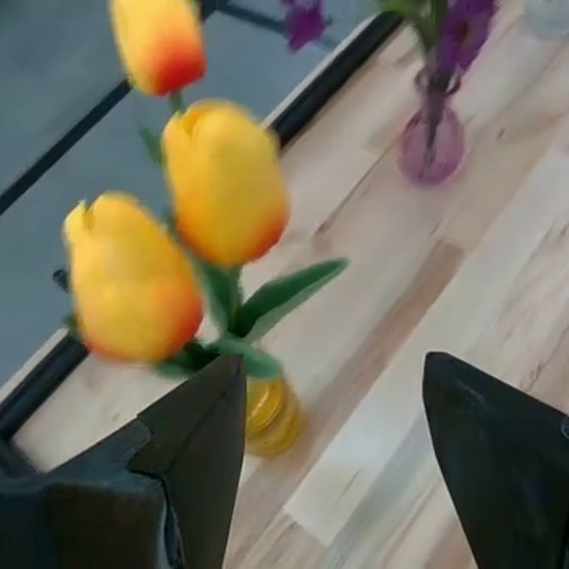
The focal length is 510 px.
A straight line from the orange-yellow tulip-like bud near (222, 150) to the orange-yellow tulip near (158, 26) would be 77mm long.
As the crow flies, the long green leaf near (285, 293) to the purple blossom near (457, 26) is 149mm.
The orange-yellow tulip-like bud near (222, 150) measures 29mm across.
